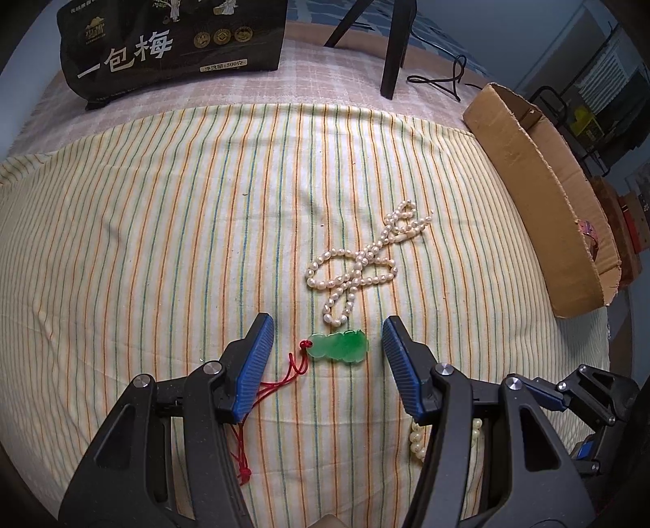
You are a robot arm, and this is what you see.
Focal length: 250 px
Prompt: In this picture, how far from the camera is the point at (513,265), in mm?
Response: Around 170 mm.

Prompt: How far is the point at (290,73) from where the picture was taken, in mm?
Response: Around 200 mm.

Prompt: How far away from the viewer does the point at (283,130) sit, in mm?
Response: Around 163 mm.

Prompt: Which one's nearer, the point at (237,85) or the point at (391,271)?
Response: The point at (391,271).

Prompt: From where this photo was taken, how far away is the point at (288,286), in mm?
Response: Around 128 mm.

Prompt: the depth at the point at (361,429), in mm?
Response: Around 109 mm.

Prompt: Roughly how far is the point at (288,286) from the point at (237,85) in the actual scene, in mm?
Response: Around 190 mm.

